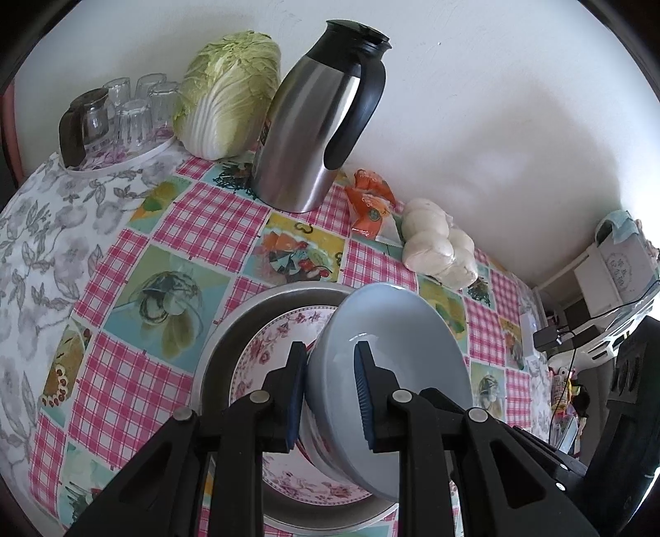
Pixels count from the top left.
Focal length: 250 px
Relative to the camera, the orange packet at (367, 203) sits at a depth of 15 inches.
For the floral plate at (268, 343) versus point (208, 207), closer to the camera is the floral plate at (268, 343).
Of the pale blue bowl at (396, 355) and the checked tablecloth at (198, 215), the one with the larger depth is the checked tablecloth.
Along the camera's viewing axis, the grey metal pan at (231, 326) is 7 inches out.
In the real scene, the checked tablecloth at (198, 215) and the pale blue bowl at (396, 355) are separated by 11 inches, point to point.
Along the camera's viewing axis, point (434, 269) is 15 inches out.
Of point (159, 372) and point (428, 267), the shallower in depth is point (159, 372).
